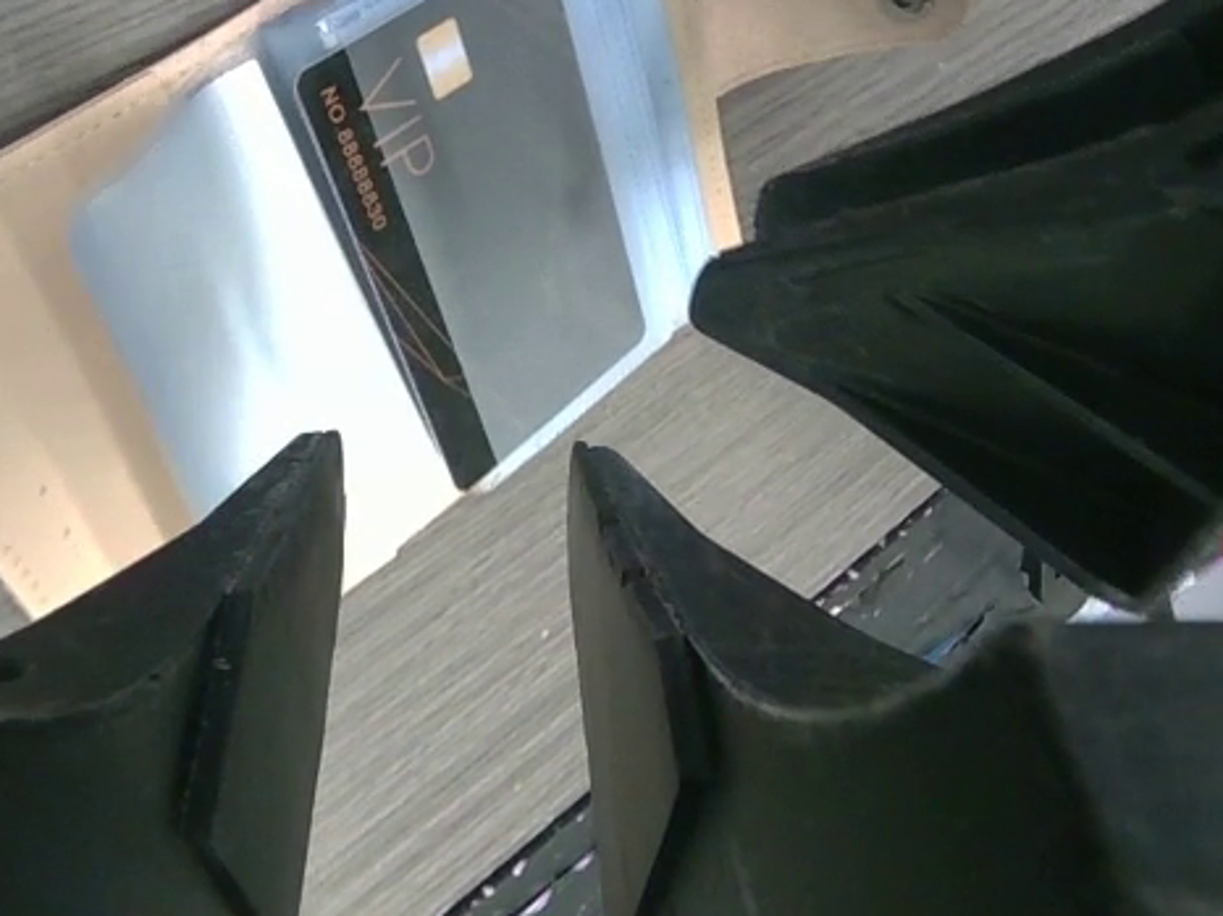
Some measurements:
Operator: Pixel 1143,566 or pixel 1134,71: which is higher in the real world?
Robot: Pixel 1143,566
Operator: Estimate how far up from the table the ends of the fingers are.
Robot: Approx. 0.06 meters
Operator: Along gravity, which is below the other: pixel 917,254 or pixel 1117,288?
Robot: Pixel 917,254
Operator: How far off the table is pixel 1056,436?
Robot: Approx. 0.10 meters
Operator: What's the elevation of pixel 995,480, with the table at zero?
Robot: Approx. 0.09 meters
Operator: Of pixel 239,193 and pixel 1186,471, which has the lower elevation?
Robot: Pixel 239,193
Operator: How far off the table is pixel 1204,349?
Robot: Approx. 0.11 meters
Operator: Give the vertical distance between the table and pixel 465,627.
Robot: Approx. 0.00 meters
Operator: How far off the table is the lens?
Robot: Approx. 0.17 meters
